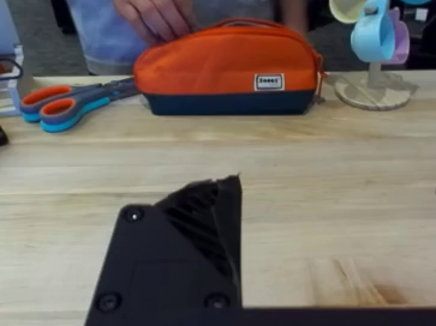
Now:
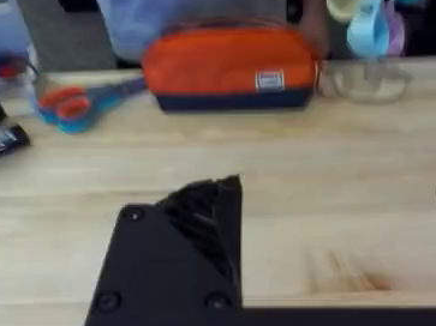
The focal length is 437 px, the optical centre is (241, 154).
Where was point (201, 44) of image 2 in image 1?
[197, 42]
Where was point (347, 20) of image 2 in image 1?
[352, 24]
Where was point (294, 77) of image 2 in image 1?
[296, 79]
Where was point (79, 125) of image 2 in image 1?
[63, 124]
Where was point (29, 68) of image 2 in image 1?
[15, 68]
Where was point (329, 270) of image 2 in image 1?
[335, 280]
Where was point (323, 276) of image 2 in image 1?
[328, 286]
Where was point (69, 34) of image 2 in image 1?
[64, 55]
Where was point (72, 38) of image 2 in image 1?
[68, 59]
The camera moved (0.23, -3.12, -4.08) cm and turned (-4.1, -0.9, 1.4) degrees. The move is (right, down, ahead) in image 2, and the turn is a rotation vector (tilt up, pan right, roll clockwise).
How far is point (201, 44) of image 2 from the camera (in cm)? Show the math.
Match in image 1: (197, 42)
Lens distortion: small
With the camera's turn undone = (197, 42) rotated by (4.1, 0.9, -1.4) degrees = (200, 9)
Shift in y = 9 − 44 = -35 px
Pixels from centre = 9 − 154 = -145 px
Depth = (focal length × move down − pixels from centre × move ahead) / shift = (437 × (-3.12) − (-145) × (-4.08)) / (-35) = (-1363.44 − 591.6) / (-35) = -1955.04 / (-35) = 55.9 cm
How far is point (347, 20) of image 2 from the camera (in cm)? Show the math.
Match in image 1: (352, 24)
Lens distortion: small
With the camera's turn undone = (352, 24) rotated by (4.1, 0.9, -1.4) degrees = (358, -14)
Shift in y = -14 − 20 = -34 px
Pixels from centre = -14 − 154 = -168 px
Depth = (focal length × move down − pixels from centre × move ahead) / shift = (437 × (-3.12) − (-168) × (-4.08)) / (-34) = (-1363.44 − 685.44) / (-34) = -2048.88 / (-34) = 60.3 cm
